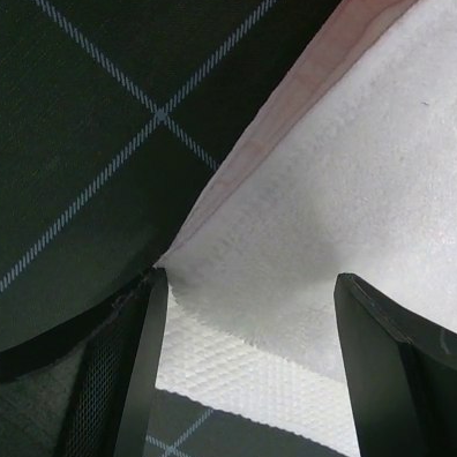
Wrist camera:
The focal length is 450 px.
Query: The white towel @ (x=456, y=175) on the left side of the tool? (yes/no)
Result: No
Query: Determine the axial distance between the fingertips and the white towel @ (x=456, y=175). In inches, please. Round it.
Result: Roughly 2 inches
